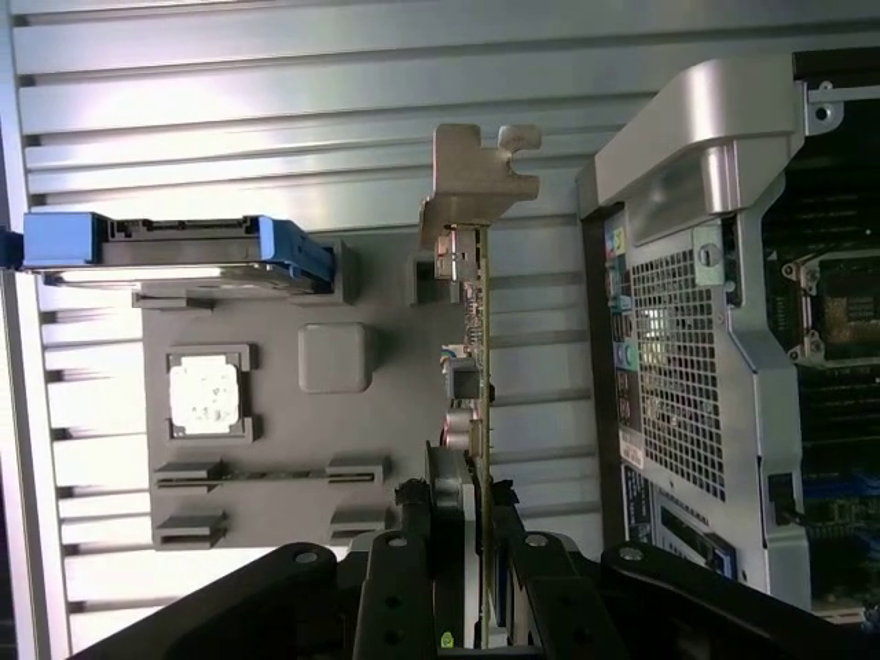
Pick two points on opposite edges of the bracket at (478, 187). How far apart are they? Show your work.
Physical size ≈ 2.5 cm
Endpoints: (433, 186), (537, 189)
Size in pixels = √((537 − 433)² + (189 − 186)²) = 104 px
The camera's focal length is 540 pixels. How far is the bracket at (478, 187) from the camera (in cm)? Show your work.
Depth = focal length × physical size / size in pixels = 540 × 2.5 / 104 = 13.0 cm
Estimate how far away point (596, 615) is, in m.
0.079
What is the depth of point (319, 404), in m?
0.361
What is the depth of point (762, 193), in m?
0.204
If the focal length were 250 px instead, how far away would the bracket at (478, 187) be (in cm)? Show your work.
Depth = focal length × physical size / size in pixels = 250 × 2.5 / 104 = 6.0 cm
